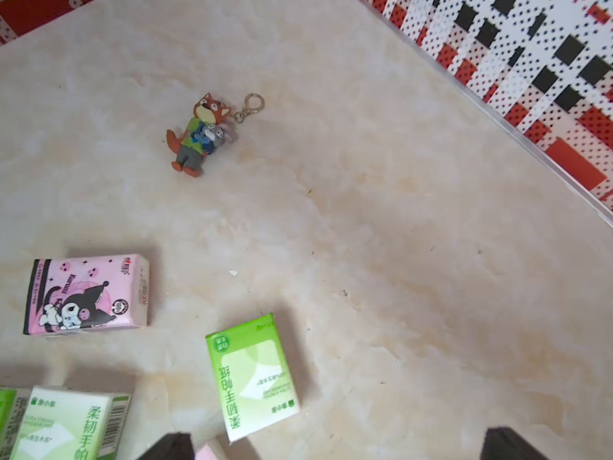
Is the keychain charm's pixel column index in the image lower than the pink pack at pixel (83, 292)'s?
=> No.
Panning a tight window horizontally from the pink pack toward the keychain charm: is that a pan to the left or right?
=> Right.
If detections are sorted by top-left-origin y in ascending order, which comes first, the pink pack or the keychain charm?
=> The keychain charm.
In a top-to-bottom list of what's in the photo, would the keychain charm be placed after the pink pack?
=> No.
